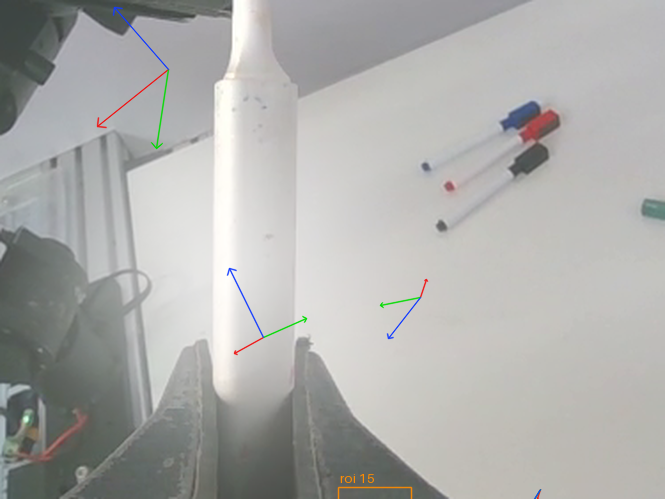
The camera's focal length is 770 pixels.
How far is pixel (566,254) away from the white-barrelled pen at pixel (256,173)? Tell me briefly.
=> approx 18.6 inches
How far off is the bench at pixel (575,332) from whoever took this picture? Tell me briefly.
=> 20.0 inches, roughly.
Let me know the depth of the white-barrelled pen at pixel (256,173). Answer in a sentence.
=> The depth is 4.3 inches.
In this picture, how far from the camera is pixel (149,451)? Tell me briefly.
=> Around 3.6 inches.
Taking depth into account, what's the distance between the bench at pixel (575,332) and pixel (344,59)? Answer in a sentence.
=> My estimate is 16.7 inches.
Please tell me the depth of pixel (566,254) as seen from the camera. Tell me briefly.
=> Roughly 21.6 inches.
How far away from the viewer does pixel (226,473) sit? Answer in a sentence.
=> Its depth is about 3.4 inches.
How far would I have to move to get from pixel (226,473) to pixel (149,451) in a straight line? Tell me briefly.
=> ~0.5 inches
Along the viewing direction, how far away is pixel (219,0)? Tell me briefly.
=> Maybe 7.0 inches.
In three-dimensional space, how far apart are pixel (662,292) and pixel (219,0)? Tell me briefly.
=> About 16.4 inches.
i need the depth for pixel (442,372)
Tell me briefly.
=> Estimated at 20.4 inches.
